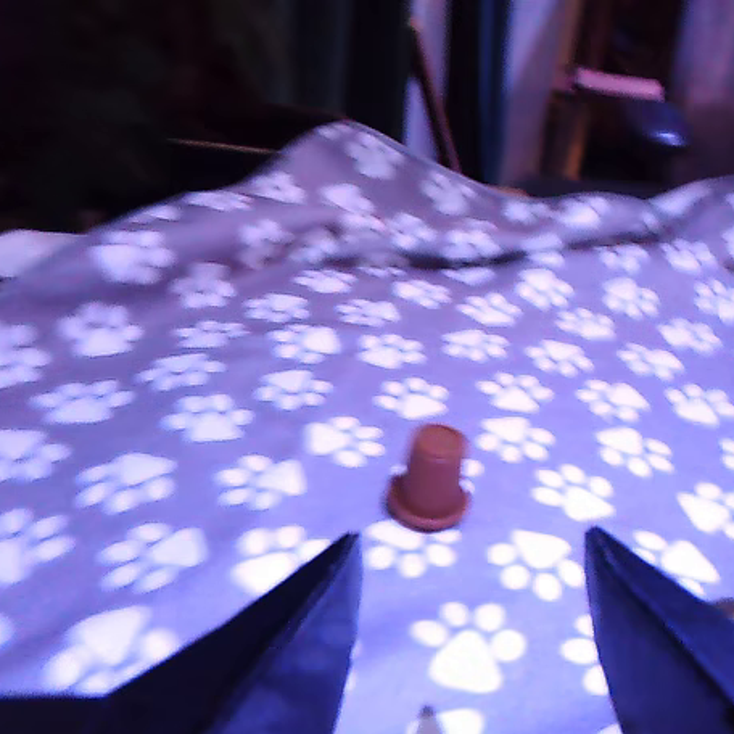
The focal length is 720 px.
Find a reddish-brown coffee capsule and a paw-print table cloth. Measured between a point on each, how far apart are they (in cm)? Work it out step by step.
Reddish-brown coffee capsule: pixel (427, 499), depth ≈ 25.8 cm
Paw-print table cloth: pixel (190, 401), depth ≈ 31.4 cm
Offset in the image plane ≈ 10.9 cm
Depth offset = 31.4 − 25.8 = 5.6 cm
Total distance = √(offset in the image plane² + depth offset²) = √(10.9² + 5.6²) = 12.3 cm
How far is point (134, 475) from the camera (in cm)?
27.3
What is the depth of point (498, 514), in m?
0.273
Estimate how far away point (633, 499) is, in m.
0.287
